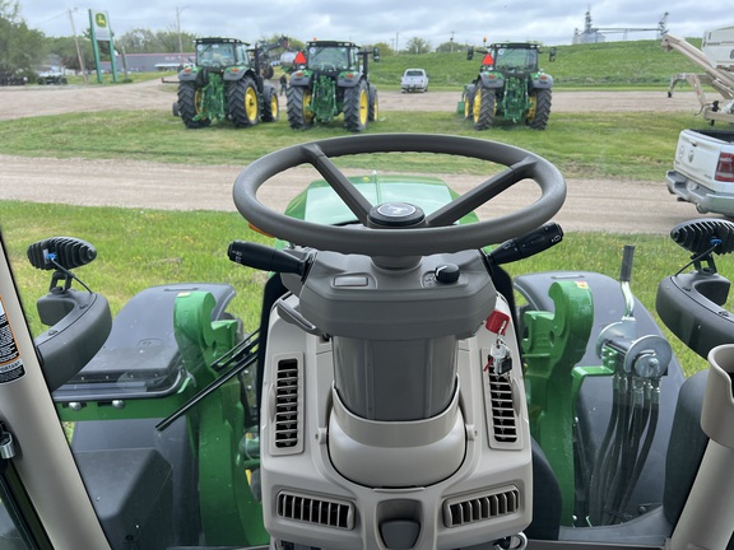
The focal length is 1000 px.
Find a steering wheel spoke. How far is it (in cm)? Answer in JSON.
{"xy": [481, 194], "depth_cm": 129.9}
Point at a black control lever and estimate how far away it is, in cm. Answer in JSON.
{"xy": [265, 257], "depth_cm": 121.6}
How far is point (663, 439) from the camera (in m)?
1.619
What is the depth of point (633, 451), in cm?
164.0
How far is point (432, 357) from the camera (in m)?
1.244
